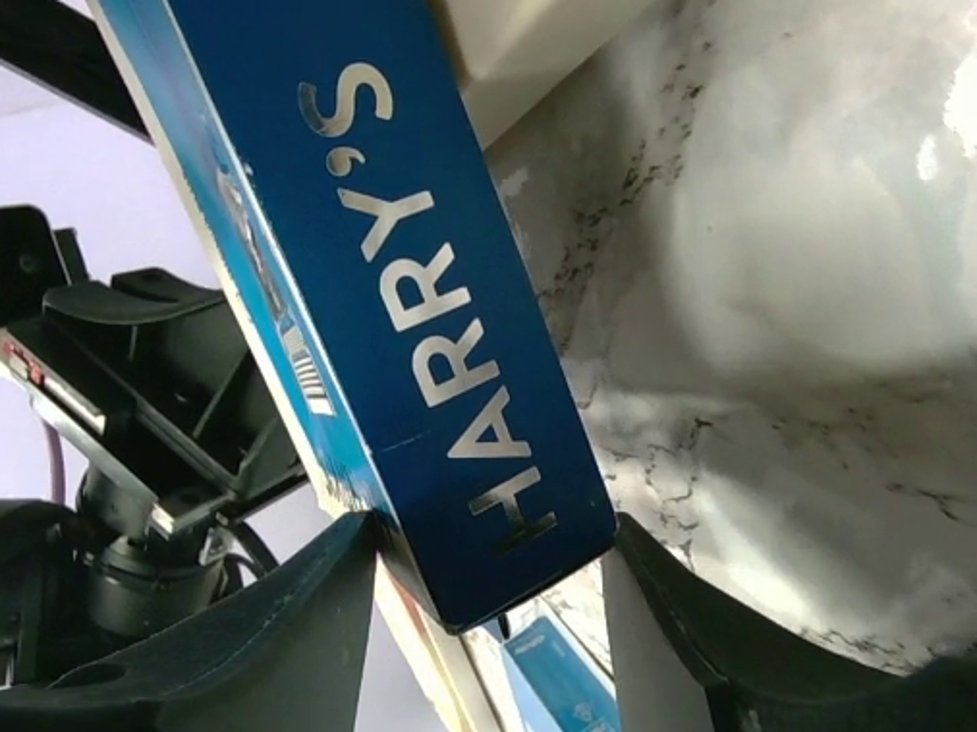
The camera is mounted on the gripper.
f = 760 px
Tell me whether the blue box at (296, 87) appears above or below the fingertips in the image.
above
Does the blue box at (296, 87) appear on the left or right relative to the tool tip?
left
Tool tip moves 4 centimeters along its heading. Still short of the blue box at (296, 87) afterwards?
nope
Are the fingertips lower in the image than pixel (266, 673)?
nope
